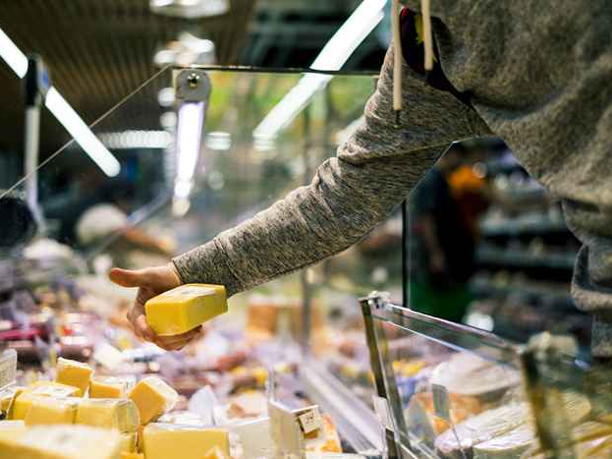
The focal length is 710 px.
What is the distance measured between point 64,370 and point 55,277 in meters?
1.08

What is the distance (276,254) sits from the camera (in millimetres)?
1341

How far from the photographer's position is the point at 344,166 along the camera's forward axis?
1.34 meters

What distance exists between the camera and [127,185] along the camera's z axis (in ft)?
10.8

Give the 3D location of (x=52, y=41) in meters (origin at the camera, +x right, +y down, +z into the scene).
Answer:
(-1.11, -0.82, 3.11)

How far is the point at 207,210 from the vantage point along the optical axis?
469 cm

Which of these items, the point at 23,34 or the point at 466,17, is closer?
the point at 466,17

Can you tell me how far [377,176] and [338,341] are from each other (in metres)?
1.65

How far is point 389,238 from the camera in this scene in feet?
8.28

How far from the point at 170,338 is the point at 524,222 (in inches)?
217

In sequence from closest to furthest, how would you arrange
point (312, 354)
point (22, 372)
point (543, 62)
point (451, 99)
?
point (543, 62) < point (451, 99) < point (22, 372) < point (312, 354)

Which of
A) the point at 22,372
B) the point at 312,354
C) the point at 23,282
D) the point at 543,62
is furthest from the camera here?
the point at 312,354

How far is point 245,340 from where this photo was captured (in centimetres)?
313

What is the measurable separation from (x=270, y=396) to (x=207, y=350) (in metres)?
1.35

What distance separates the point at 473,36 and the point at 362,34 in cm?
83

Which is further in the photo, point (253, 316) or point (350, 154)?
point (253, 316)

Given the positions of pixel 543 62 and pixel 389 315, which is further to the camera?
pixel 389 315

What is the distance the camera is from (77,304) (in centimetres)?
236

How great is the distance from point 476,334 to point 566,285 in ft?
17.3

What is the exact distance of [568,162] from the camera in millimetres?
991

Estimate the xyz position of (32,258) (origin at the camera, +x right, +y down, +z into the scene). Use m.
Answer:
(-0.88, 0.09, 2.30)

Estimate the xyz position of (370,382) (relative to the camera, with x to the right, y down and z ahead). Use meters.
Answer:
(0.21, 0.49, 2.25)

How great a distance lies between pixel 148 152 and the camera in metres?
3.19
